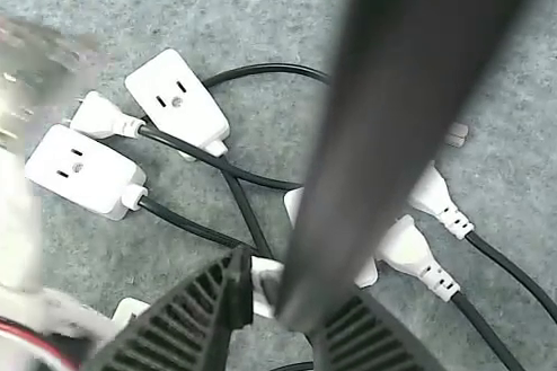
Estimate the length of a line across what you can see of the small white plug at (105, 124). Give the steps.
Actual span: about 1.8 cm
Edge pixels: (98, 138), (116, 106)
Apparent span = sqrt((116 - 98)^2 + (138 - 106)^2) = 37 px
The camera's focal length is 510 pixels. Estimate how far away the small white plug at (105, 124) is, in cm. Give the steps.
Distance from the camera = focal length * actual span / apparent span = 510 * 1.8 / 37 = 24.8 cm
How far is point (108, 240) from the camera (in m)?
0.246
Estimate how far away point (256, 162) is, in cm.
25.7
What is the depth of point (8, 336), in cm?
12.9
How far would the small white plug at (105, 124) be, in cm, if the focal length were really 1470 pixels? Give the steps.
Distance from the camera = focal length * actual span / apparent span = 1470 * 1.8 / 37 = 71.5 cm
